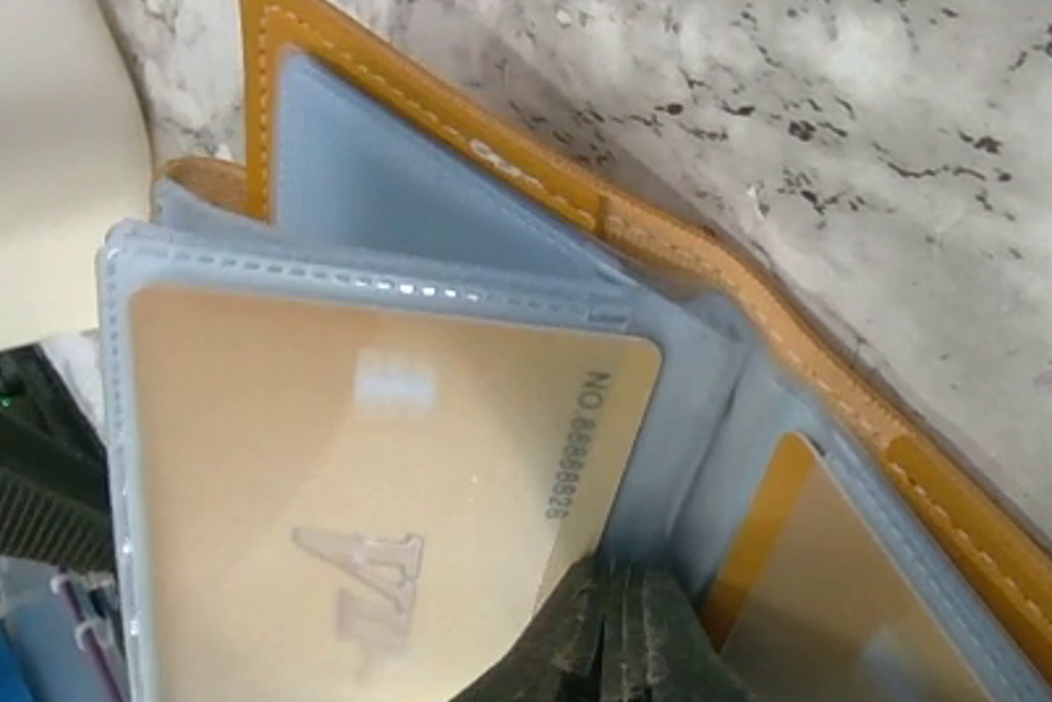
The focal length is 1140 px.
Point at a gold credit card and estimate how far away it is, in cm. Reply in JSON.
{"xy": [383, 446], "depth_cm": 12.7}
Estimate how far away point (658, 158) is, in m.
0.131
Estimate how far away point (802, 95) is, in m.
0.112
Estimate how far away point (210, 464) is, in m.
0.126
